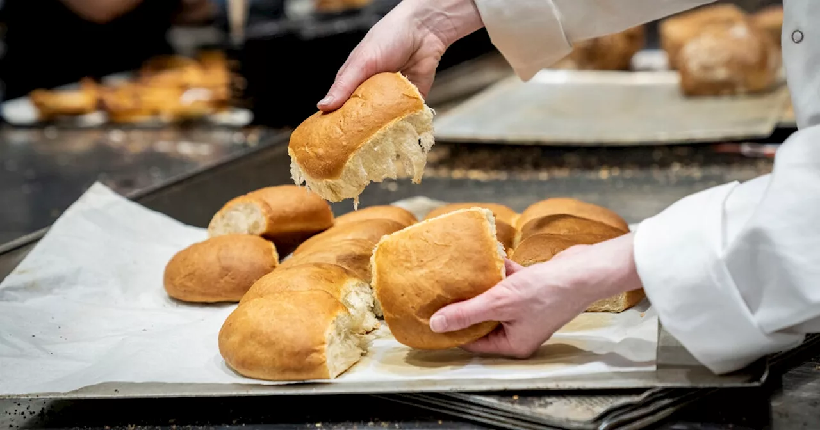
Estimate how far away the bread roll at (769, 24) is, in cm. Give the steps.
Edge pixels: (779, 5), (779, 46)
Real size ≈ 24.0 cm
Apparent size = 46 − 5 = 41 px
Focal length ≈ 850 px
Distance = focal length × real size ÷ apparent size = 850 × 24.0 ÷ 41 = 497.6 cm
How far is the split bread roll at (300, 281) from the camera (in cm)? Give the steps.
Edge pixels: (244, 294), (379, 325)
Real size ≈ 29.0 cm
Apparent size = √((379 − 244)² + (325 − 294)²) = 139 px
Distance = focal length × real size ÷ apparent size = 850 × 29.0 ÷ 139 = 177.3 cm
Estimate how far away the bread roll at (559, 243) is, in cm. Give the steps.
Edge pixels: (531, 235), (633, 306)
Real size ≈ 27.4 cm
Apparent size = √((633 − 531)² + (306 − 235)²) = 124 px
Distance = focal length × real size ÷ apparent size = 850 × 27.4 ÷ 124 = 187.8 cm
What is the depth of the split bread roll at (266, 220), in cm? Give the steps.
Edge pixels: (226, 203), (325, 229)
Real size ≈ 28.0 cm
Apparent size = √((325 − 226)² + (229 − 203)²) = 102 px
Distance = focal length × real size ÷ apparent size = 850 × 28.0 ÷ 102 = 233.3 cm
